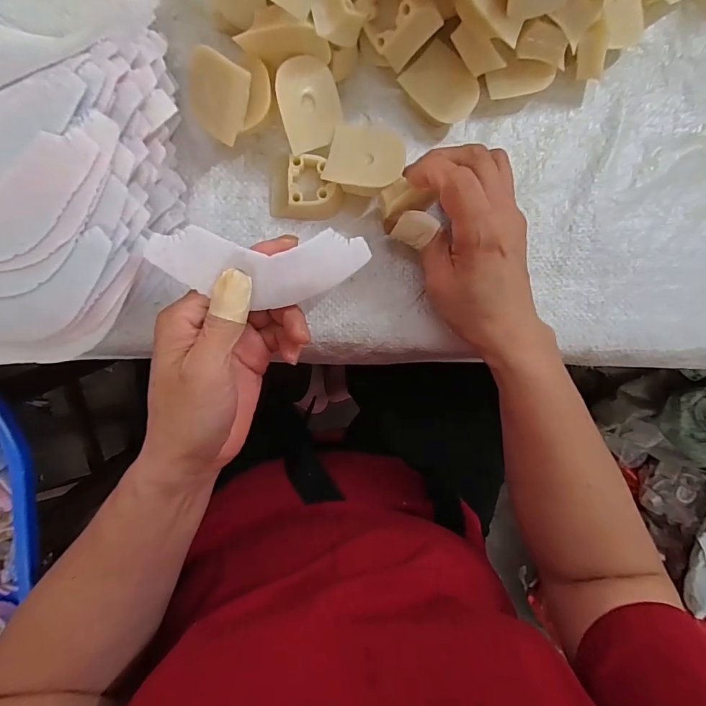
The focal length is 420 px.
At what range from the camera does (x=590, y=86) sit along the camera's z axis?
0.979 feet

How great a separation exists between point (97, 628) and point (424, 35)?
0.380 meters

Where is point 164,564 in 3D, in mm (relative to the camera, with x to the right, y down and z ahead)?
(-113, 127, 254)

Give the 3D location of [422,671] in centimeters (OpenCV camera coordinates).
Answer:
(3.5, 16.2, 21.4)

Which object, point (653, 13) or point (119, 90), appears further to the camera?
point (653, 13)

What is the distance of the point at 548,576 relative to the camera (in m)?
0.292

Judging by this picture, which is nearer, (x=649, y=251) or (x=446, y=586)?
(x=446, y=586)

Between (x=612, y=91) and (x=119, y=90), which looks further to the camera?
(x=612, y=91)

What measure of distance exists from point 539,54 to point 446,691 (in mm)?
367

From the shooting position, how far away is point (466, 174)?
0.702 ft

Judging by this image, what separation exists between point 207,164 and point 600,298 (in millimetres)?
286

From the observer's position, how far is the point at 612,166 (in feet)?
0.982

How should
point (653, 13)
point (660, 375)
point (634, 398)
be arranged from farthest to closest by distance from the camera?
point (634, 398)
point (660, 375)
point (653, 13)

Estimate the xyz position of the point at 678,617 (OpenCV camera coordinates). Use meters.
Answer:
(0.182, 0.148, 0.235)

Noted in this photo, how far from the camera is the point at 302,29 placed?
0.216 metres

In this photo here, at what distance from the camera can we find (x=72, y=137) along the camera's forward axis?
19.0 centimetres

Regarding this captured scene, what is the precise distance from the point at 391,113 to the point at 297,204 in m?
0.089

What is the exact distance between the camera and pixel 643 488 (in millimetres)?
999

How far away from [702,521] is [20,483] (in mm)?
1184

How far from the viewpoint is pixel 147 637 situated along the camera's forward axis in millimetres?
263

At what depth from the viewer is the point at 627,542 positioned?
0.267 m

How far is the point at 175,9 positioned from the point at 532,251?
0.275 metres

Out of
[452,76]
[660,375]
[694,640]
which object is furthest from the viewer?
[660,375]
